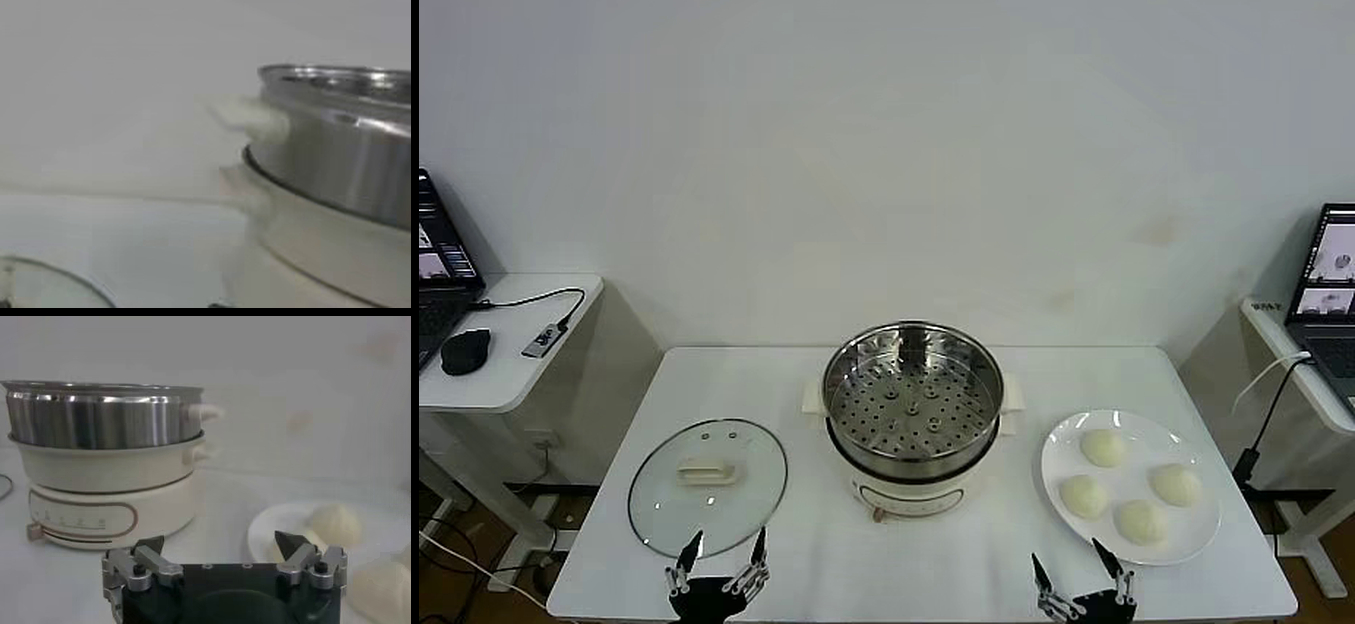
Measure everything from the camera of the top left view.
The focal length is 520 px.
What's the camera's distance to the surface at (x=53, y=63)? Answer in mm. That's 676 millimeters.
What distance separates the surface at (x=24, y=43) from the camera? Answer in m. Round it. The depth is 0.66 meters.
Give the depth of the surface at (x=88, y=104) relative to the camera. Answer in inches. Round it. It's about 27 inches away.
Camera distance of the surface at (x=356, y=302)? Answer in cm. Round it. 38 centimeters, roughly.
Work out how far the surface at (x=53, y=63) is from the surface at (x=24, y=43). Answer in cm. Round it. About 4 centimeters, straight-line.
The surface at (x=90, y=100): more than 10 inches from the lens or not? Yes.
